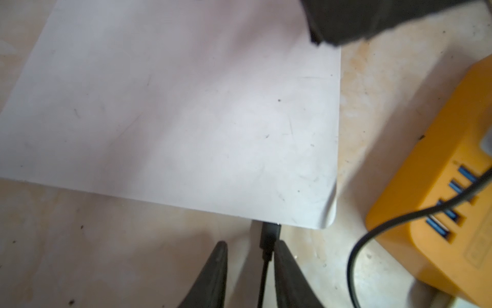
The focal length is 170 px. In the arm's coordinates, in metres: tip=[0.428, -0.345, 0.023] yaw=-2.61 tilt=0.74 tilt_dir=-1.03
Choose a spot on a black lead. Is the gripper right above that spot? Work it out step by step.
Black lead: pixel (401, 219)
Going straight down, the gripper lands at: (248, 245)
Error right in the picture ≈ 0.069 m
Error up in the picture ≈ 0.015 m
Picture right, in the arm's axes = (cos(yaw), sin(yaw)) = (cos(-2.61), sin(-2.61)) = (-0.862, -0.507)
Picture up, in the arm's axes = (-sin(yaw), cos(yaw)) = (0.507, -0.862)
Move = error right × picture right + error up × picture up = 0.069 × (-0.862, -0.507) + 0.015 × (0.507, -0.862) = (-0.052, -0.048) m
Target = tip + move = (0.428, -0.345) + (-0.052, -0.048) = (0.376, -0.393) m
Distance to move = √((-0.052)² + (-0.048)²) = 0.071 m
Lined up (within 0.02 m)? 0.071 ≥ 0.02, so no
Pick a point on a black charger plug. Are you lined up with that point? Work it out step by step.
Black charger plug: pixel (270, 235)
Going straight down, the gripper lands at: (248, 245)
Error right in the picture ≈ 0.013 m
Error up in the picture ≈ 0.006 m
Picture right, in the arm's axes = (cos(yaw), sin(yaw)) = (cos(-2.61), sin(-2.61)) = (-0.862, -0.507)
Picture up, in the arm's axes = (-sin(yaw), cos(yaw)) = (0.507, -0.862)
Move = error right × picture right + error up × picture up = 0.013 × (-0.862, -0.507) + 0.006 × (0.507, -0.862) = (-0.008, -0.012) m
Target = tip + move = (0.428, -0.345) + (-0.008, -0.012) = (0.420, -0.357) m
Distance to move = √((-0.008)² + (-0.012)²) = 0.014 m
Lined up (within 0.02 m)? 0.014 < 0.02, so yes
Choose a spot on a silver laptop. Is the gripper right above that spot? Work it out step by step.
Silver laptop: pixel (185, 119)
Going straight down, the gripper lands at: (248, 245)
Error right in the picture ≈ -0.038 m
Error up in the picture ≈ 0.070 m
Picture right, in the arm's axes = (cos(yaw), sin(yaw)) = (cos(-2.61), sin(-2.61)) = (-0.862, -0.507)
Picture up, in the arm's axes = (-sin(yaw), cos(yaw)) = (0.507, -0.862)
Move = error right × picture right + error up × picture up = -0.038 × (-0.862, -0.507) + 0.070 × (0.507, -0.862) = (0.068, -0.041) m
Target = tip + move = (0.428, -0.345) + (0.068, -0.041) = (0.496, -0.386) m
Distance to move = √(0.068² + (-0.041)²) = 0.079 m
Lined up (within 0.02 m)? 0.079 ≥ 0.02, so no
